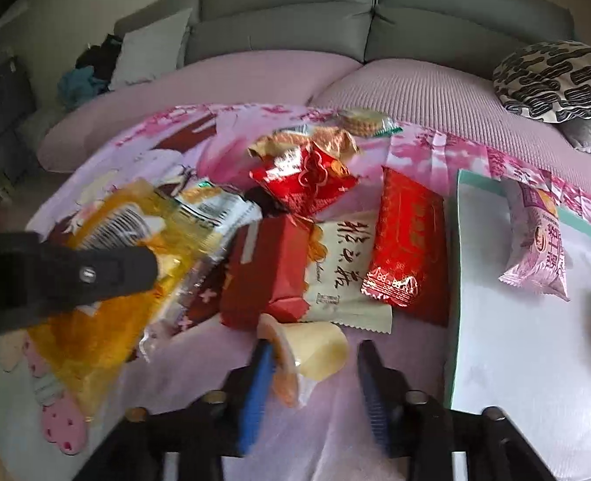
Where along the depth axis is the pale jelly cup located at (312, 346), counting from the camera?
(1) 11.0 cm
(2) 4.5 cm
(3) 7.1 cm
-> (1)
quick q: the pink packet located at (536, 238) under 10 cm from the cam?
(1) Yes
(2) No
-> (2)
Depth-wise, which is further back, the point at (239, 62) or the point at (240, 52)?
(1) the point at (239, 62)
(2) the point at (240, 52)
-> (2)
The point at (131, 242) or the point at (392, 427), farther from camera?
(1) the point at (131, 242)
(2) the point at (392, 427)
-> (1)
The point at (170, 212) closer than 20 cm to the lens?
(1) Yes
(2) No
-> (1)
